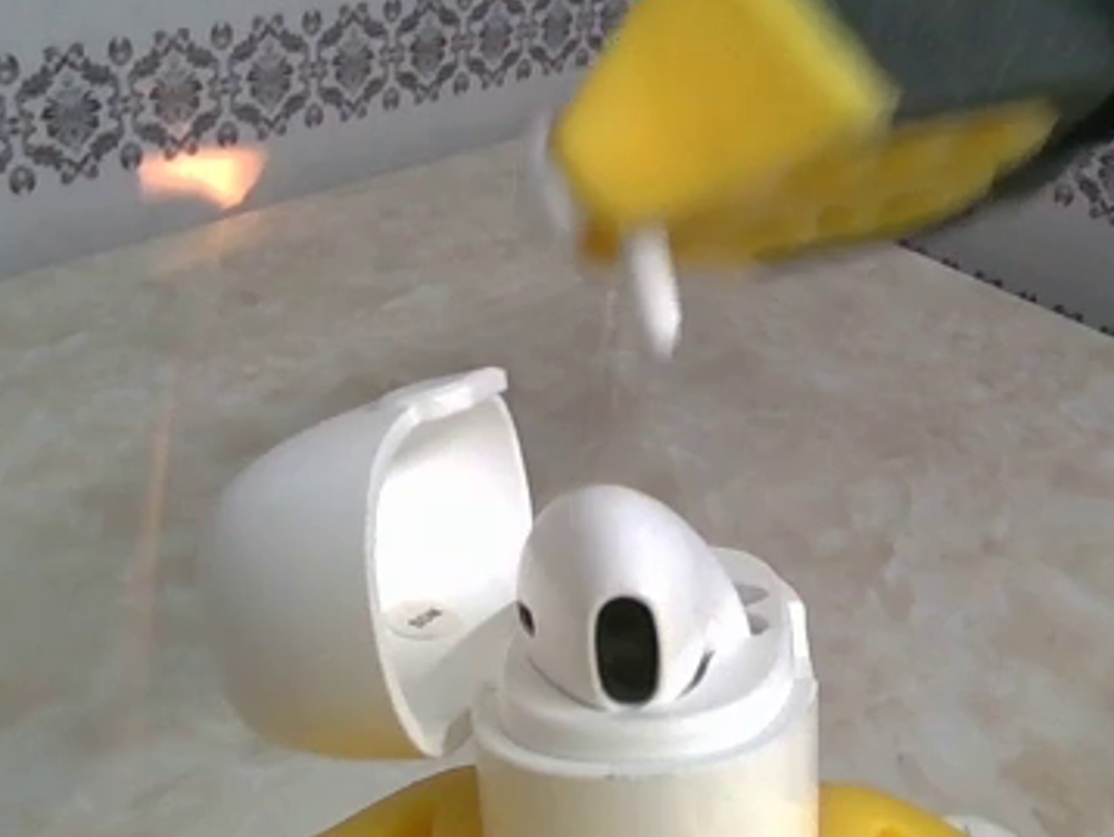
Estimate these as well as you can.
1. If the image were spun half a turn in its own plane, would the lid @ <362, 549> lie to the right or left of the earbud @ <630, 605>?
right
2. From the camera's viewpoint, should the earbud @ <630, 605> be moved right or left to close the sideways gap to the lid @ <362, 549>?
left
